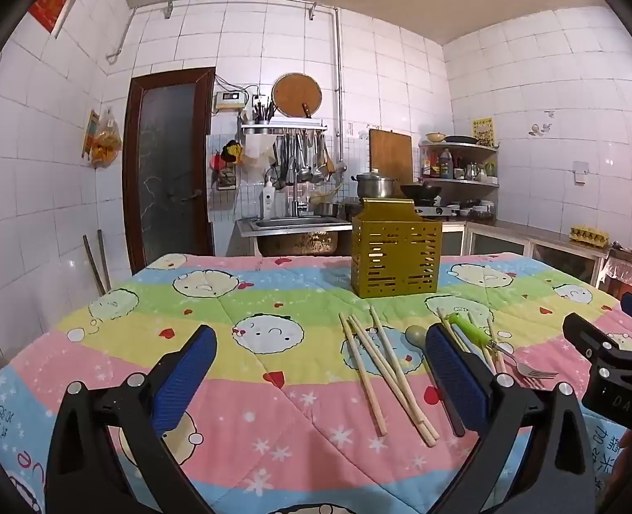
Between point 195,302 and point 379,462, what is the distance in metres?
0.357

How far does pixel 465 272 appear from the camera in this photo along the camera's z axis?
49.9cm

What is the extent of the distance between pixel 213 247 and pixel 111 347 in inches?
59.22

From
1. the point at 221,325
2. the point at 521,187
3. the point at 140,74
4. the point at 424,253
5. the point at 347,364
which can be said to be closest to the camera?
the point at 347,364

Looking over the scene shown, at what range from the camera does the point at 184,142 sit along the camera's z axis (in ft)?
4.693

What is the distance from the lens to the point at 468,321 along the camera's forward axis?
1.028 feet

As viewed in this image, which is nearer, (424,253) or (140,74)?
(424,253)

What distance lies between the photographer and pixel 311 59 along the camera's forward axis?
1.539 meters

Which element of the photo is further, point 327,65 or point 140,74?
point 327,65

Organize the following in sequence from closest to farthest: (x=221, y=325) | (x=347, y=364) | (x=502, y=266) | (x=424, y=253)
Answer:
1. (x=347, y=364)
2. (x=221, y=325)
3. (x=424, y=253)
4. (x=502, y=266)

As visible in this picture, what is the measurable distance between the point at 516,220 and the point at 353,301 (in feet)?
6.909

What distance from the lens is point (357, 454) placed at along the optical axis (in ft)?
0.470

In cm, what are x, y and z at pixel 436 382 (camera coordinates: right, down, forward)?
(11.9, 12.5, 21.0)

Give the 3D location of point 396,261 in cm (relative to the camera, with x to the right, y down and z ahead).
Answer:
(13.5, 0.8, 41.4)

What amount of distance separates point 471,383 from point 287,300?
0.362 meters

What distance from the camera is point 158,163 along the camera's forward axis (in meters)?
1.406

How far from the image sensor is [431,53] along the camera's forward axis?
1847 mm

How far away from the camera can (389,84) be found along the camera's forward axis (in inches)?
70.69

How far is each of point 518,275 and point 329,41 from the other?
2138 mm

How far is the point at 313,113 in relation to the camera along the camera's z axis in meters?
1.656

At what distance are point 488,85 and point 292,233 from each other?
90.65 inches

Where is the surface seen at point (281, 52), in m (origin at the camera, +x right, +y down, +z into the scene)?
(-0.268, -1.535, 1.453)

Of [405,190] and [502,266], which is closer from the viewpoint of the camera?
[502,266]
